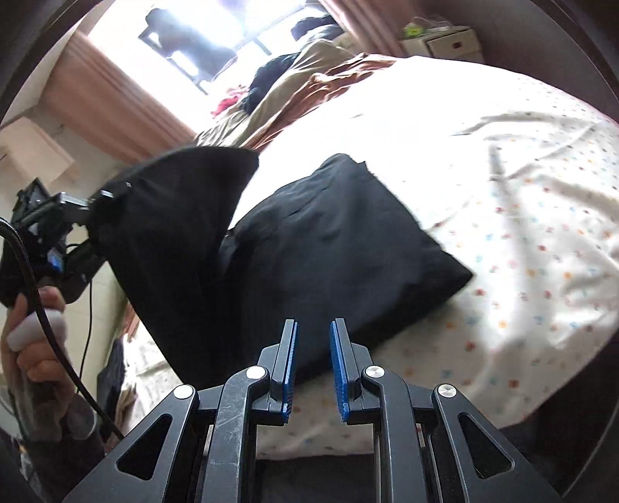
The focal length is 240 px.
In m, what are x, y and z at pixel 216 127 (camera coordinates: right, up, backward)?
(-0.624, 0.915, -1.272)

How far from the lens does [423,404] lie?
0.061 metres

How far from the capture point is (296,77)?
0.805 metres

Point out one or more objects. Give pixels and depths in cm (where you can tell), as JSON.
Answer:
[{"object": "bright window", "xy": [201, 42]}, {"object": "cable", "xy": [52, 340]}, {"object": "garment", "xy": [332, 240]}, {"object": "sheet", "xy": [503, 201], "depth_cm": 16.0}]

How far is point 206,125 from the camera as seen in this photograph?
141.1 centimetres

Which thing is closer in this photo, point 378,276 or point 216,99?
point 378,276

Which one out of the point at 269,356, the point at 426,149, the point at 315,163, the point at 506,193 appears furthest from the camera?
the point at 315,163

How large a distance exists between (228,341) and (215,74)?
2029 millimetres

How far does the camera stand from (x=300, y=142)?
566 millimetres

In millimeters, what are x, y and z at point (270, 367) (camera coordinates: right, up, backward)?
(-15, -36, -81)

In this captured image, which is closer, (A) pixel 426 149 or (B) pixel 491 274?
(B) pixel 491 274

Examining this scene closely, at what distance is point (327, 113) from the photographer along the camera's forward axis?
0.575 meters

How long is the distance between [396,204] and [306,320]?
5.29 inches

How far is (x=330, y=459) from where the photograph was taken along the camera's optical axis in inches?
5.84

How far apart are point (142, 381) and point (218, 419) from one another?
578 mm

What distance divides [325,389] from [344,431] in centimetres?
4.3

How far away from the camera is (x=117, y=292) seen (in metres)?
1.029

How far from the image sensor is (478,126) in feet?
0.725
